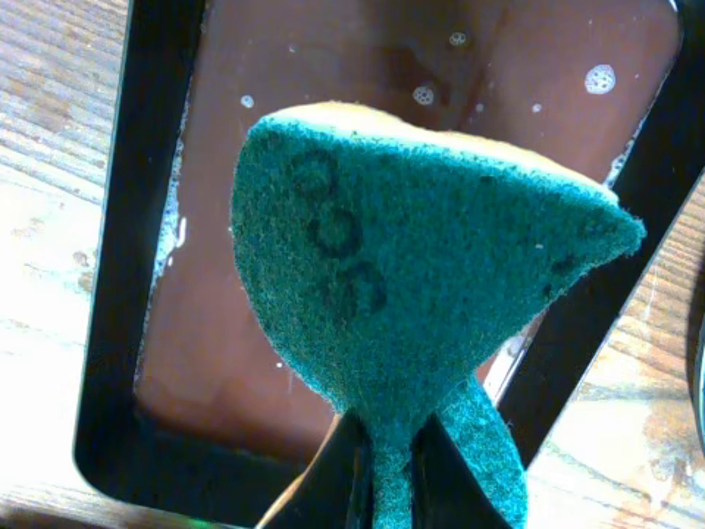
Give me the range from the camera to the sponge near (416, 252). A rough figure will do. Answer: That's 7 cm.
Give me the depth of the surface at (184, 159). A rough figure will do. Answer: Close to 20 cm.
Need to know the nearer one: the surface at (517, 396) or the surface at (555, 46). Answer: I'd say the surface at (555, 46).
